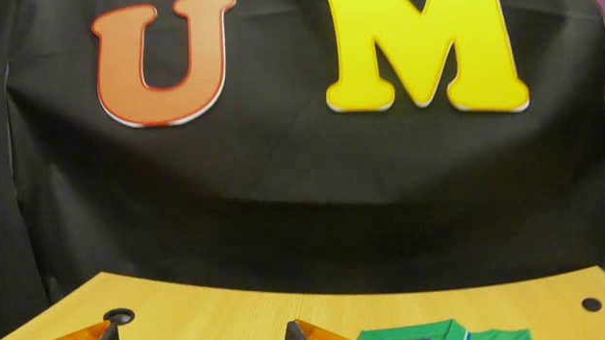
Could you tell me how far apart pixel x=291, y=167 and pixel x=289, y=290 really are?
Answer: Approx. 11.0 in
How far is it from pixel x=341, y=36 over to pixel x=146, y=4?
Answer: Approx. 15.5 in
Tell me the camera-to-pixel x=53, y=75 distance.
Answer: Approx. 18.6 in
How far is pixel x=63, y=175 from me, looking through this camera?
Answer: Approx. 21.1 in
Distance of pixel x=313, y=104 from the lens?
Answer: Approx. 19.9 in
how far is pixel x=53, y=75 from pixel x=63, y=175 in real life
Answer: Approx. 10.5 in
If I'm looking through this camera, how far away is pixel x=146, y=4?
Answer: Approx. 19.0 in
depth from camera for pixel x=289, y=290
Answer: Approx. 22.6 in
